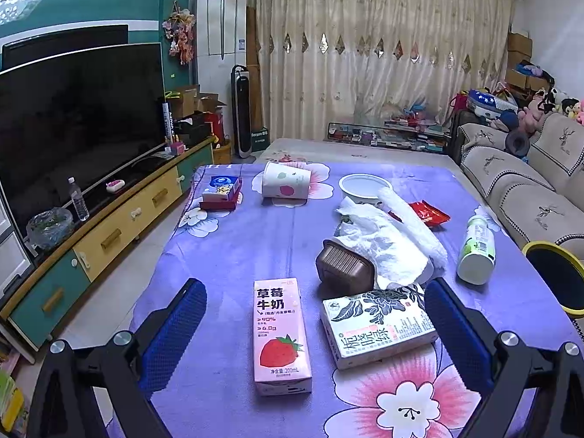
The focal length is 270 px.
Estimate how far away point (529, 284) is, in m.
0.318
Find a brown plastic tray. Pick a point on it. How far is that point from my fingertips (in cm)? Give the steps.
Where the fingertips would meet: at (311, 278), depth: about 13.1 cm
Brown plastic tray: at (345, 267), depth: about 29.3 cm
Forward = object depth - fingertip depth = 29.3 - 13.1 = 16.2 cm
Right of the fingertips: about 3.7 cm
Down from the fingertips: about 3.1 cm
Total distance = sqrt(forward^2 + right^2 + down^2) = sqrt(16.2^2 + 3.7^2 + 3.1^2) = 16.9 cm
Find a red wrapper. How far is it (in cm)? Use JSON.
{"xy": [429, 212], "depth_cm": 47.5}
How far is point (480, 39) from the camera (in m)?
2.069
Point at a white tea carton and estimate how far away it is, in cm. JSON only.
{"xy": [377, 326], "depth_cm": 25.3}
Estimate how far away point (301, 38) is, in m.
2.503
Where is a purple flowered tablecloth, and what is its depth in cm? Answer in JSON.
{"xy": [235, 252], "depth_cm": 39.6}
